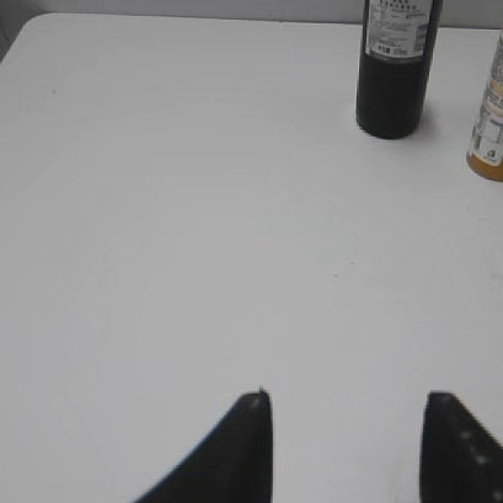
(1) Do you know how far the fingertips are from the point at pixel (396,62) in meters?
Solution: Straight-line range from the fingertips to the point at pixel (396,62): 0.422 meters.
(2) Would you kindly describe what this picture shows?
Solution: The picture shows a mostly empty white tabletop with a dark labelled bottle and a partly visible orange-brown labelled container near the top right, and two black gripper fingers at the bottom.
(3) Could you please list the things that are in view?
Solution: I can see a dark bottle with a label, part of an orange-brown container with a label, a white tabletop, and two black gripper fingers.
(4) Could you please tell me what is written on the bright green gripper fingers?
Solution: The gripper fingers are black rather than green, and no writing is visible on them.
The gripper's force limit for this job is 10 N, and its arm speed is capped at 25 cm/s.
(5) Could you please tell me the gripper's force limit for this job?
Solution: 10 N
